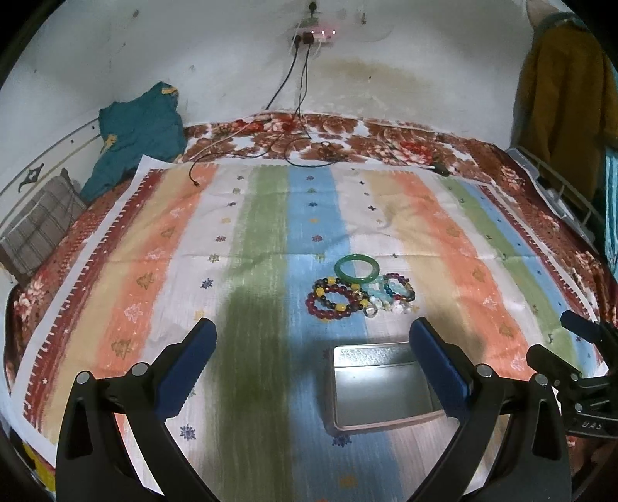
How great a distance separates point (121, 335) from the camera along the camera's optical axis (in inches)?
10.54

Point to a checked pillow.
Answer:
(43,228)

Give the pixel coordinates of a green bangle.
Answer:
(357, 267)

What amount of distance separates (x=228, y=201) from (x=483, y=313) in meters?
0.600

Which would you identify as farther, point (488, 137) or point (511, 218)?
point (488, 137)

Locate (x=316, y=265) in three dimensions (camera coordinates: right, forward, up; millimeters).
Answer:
(5, 412, -17)

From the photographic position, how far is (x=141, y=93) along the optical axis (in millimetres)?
701

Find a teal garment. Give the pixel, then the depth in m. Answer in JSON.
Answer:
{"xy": [139, 131], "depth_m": 0.625}

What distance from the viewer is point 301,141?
2.666 feet

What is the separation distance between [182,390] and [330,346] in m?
0.260

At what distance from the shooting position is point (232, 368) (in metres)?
0.266

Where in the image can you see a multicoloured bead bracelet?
(400, 288)

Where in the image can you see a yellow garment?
(564, 97)

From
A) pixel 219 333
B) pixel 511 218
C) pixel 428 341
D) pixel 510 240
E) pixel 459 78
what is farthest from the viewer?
pixel 459 78

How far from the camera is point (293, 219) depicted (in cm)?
50.1

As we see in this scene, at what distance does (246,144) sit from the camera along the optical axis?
773 millimetres

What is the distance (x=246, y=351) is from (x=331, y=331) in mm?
122

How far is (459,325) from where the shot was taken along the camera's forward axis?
13.02 inches

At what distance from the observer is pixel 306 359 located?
28.9 cm

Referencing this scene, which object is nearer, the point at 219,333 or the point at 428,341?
the point at 428,341

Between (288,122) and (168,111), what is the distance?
0.539 meters

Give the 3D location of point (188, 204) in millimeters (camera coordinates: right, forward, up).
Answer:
(-307, 519, 125)

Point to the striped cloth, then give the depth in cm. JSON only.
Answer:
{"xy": [174, 239], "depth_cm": 42.8}
